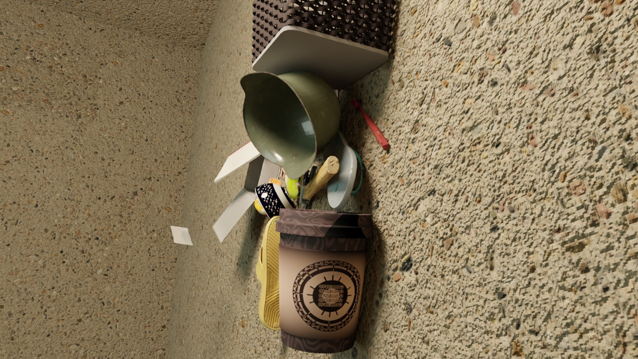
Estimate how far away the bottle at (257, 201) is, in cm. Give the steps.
Edge pixels: (275, 178), (258, 212)
Actual size ~ 11.0 cm
Apparent size = sqrt((275 - 258)**2 + (212 - 178)**2) = 38 px
Focal length ~ 460 px
Distance from the camera = focal length * actual size / apparent size = 460 * 11.0 / 38 = 133.2 cm
